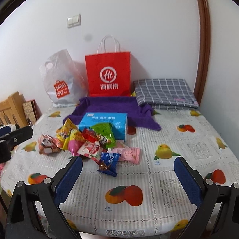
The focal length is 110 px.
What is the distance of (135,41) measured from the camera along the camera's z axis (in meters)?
0.526

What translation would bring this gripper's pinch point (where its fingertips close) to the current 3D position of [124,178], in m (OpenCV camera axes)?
(0.000, 0.098, 0.119)

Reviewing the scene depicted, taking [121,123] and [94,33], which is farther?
[94,33]

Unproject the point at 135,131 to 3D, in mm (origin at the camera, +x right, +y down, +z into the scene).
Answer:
(57, 44, 397)

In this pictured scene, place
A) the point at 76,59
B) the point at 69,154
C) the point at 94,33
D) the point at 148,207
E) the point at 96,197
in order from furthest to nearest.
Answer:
the point at 76,59 > the point at 94,33 > the point at 69,154 > the point at 96,197 > the point at 148,207

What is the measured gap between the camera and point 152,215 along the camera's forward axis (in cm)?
16.1

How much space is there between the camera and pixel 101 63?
511mm

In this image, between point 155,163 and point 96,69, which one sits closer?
point 155,163

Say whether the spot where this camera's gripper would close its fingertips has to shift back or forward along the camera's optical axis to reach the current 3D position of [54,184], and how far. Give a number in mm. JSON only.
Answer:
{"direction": "back", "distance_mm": 65}

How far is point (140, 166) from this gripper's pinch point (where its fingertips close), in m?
0.169

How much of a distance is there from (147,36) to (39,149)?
715 mm

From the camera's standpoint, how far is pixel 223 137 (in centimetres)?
41.8

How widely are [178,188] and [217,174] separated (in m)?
0.135

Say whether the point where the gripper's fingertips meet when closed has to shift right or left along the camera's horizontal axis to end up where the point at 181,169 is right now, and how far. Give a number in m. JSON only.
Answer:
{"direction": "right", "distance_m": 0.045}

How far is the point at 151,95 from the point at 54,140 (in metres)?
0.477

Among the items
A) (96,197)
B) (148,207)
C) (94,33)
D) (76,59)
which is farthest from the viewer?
(76,59)

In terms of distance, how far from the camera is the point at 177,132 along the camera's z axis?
14.85 inches

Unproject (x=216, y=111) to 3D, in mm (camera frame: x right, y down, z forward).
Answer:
(562, -55, 485)

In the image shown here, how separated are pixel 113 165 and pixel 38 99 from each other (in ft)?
2.847

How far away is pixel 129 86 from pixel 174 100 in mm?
246

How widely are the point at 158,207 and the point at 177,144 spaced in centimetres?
21.6

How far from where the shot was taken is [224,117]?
0.411 metres

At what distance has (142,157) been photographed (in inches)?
11.72

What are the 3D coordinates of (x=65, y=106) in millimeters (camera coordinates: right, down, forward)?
(-326, -80, 617)

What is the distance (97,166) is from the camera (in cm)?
27.7

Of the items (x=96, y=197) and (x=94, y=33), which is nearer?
(x=96, y=197)

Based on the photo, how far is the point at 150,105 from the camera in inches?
20.27
